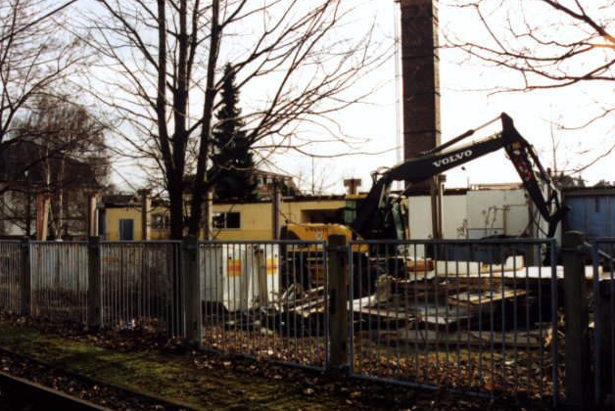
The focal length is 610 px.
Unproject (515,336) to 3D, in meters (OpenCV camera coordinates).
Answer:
(2.03, 1.28, 6.05)

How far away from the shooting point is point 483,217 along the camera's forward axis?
1273 inches

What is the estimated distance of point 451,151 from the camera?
17.1 meters

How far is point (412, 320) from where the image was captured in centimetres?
1086

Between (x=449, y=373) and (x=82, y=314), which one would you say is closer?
(x=449, y=373)

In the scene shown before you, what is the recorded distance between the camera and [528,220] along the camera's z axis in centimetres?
3087

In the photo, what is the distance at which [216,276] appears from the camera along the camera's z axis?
9.32 m

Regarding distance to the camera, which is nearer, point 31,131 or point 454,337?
point 454,337

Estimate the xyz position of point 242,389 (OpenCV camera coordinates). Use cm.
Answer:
(-79, 223, 733)

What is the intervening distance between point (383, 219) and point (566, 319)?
13.0 meters

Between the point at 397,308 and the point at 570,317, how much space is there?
1821mm

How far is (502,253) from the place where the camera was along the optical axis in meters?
6.31

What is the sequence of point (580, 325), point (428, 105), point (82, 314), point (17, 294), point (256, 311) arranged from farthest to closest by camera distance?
1. point (428, 105)
2. point (17, 294)
3. point (82, 314)
4. point (256, 311)
5. point (580, 325)

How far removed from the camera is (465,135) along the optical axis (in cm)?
1718

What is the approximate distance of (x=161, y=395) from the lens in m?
7.07

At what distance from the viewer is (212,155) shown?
41.1 feet

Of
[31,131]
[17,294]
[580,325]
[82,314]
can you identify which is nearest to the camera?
[580,325]

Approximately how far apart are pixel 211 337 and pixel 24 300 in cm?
668

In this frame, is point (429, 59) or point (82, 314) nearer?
point (429, 59)

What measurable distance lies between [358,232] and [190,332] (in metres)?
8.89

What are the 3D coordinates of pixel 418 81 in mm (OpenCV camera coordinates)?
(5937, -6634, 32981)

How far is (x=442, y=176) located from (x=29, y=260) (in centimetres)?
1816

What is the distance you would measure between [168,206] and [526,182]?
9988mm
